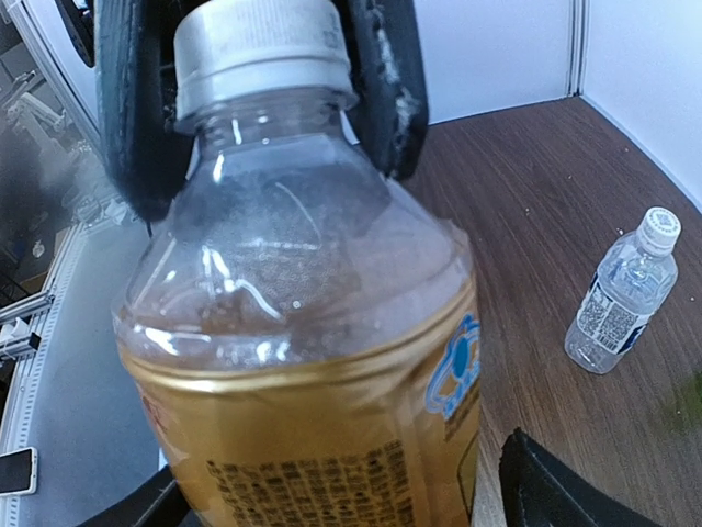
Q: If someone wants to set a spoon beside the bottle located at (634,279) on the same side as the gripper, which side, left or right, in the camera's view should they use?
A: left
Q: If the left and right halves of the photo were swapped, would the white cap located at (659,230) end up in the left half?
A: yes
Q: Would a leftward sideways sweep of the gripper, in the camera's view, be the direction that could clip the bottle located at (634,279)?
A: no
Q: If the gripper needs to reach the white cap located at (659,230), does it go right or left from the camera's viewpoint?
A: right
